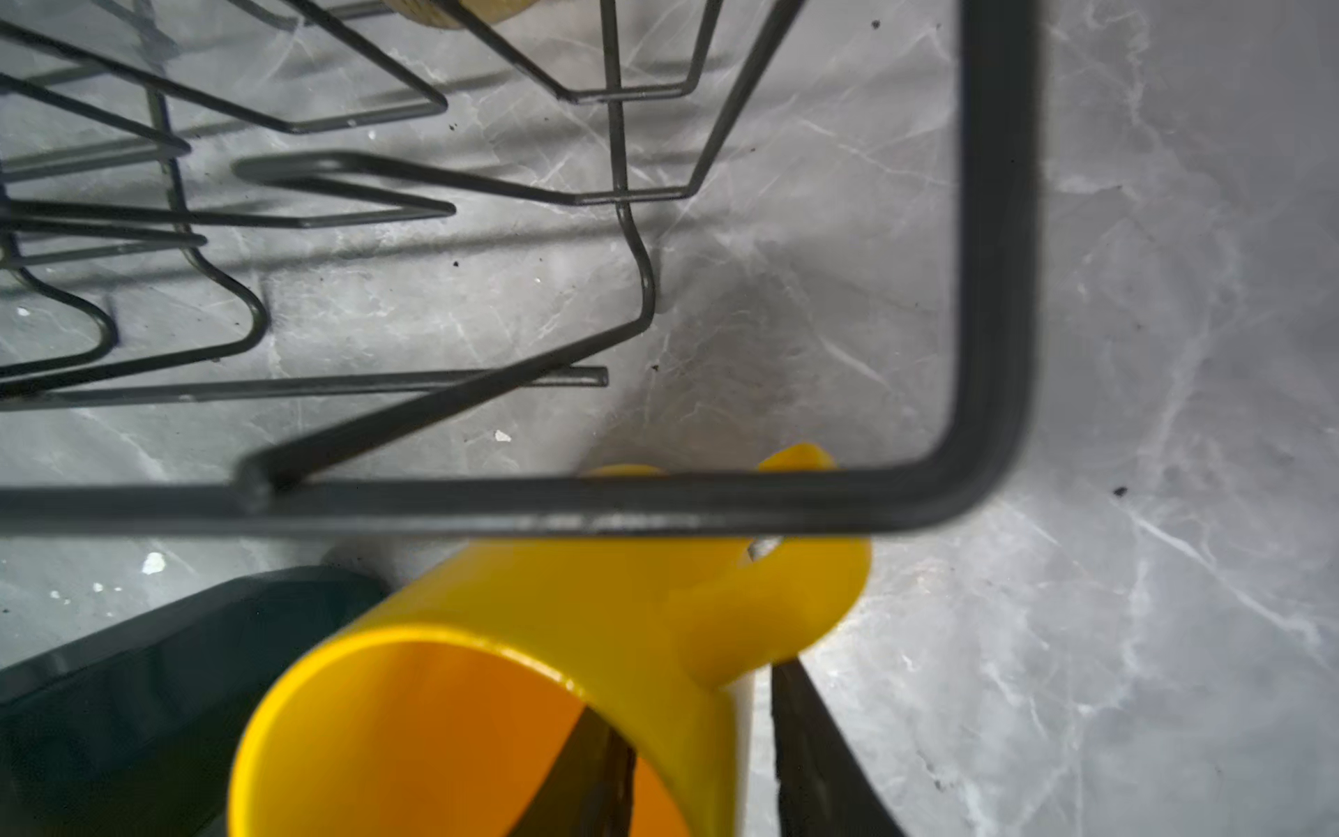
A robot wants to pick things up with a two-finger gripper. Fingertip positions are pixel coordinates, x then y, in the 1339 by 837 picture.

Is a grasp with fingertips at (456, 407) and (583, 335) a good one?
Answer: Yes

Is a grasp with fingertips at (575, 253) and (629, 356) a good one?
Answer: No

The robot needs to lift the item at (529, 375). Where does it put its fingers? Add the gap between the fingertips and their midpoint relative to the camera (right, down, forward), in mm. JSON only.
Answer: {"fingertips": [[501, 327], [554, 414]], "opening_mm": 30, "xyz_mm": [-54, -10, 146]}

